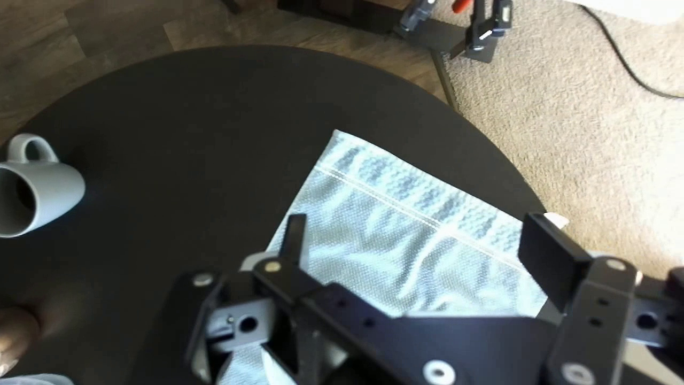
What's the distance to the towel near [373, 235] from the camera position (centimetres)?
57
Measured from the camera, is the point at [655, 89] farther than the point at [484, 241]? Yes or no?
Yes
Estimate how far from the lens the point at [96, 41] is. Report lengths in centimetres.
124
